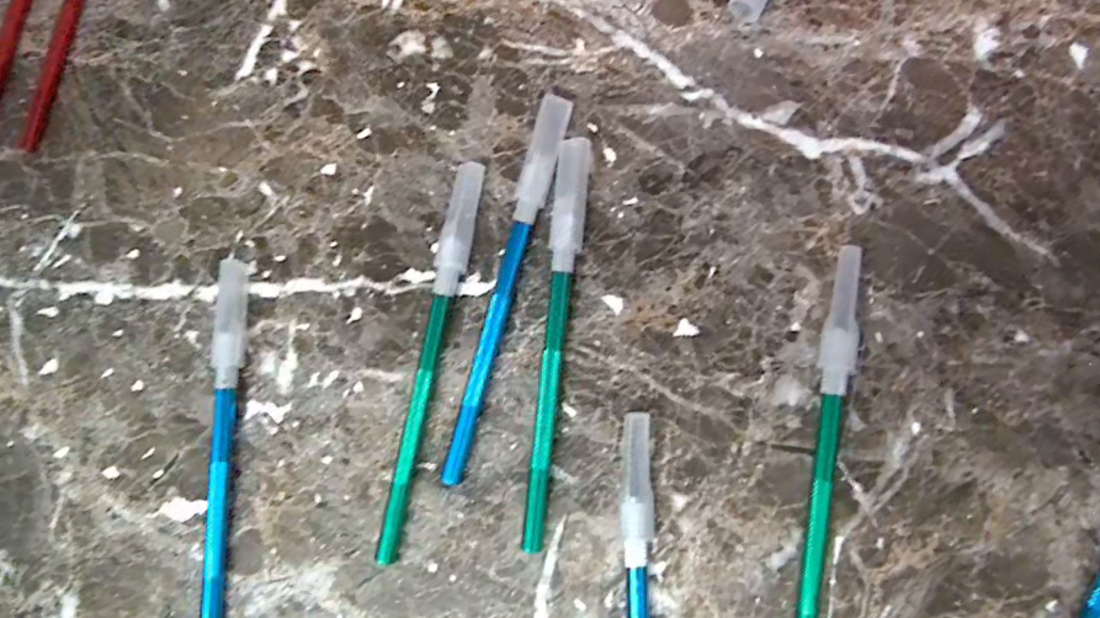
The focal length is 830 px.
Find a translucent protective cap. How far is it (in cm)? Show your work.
Location: (453, 245)
Opposite edges: (445, 295), (469, 162)
Apparent size = sqrt((469 - 445)^2 + (295 - 162)^2) = 135 px
Physical size: about 4.9 cm
Distance from the camera = focal length * physical size / apparent size = 830 * 4.9 / 135 = 30.1 cm
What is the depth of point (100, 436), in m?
0.34
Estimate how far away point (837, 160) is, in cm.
30.2
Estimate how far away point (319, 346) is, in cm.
33.1
